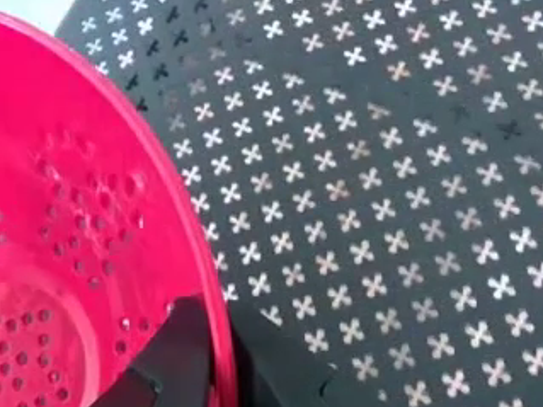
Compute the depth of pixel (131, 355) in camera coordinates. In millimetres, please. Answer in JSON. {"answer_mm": 130}
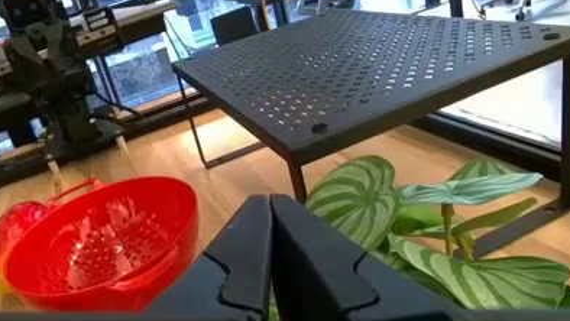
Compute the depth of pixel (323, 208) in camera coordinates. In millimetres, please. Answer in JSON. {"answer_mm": 207}
